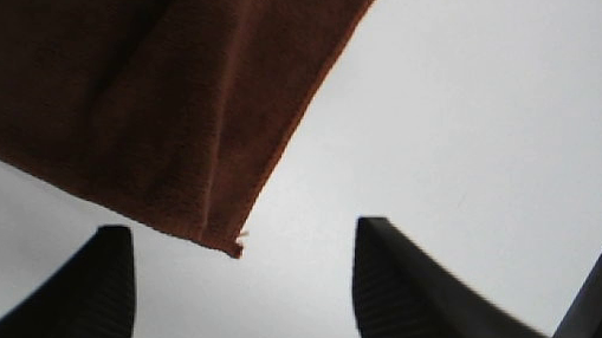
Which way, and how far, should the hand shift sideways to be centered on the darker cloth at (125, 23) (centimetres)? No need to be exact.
Compared with the fingertips, the darker cloth at (125, 23) sits off to the side by 3cm to the left.
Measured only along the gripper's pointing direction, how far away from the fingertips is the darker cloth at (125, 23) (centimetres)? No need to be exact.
The remaining forward travel before the fingers are even with the darker cloth at (125, 23) is 8cm.
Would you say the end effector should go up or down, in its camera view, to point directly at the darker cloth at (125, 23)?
As shown by the wrist cam, the gripper reaches the darker cloth at (125, 23) in aim by moving up.
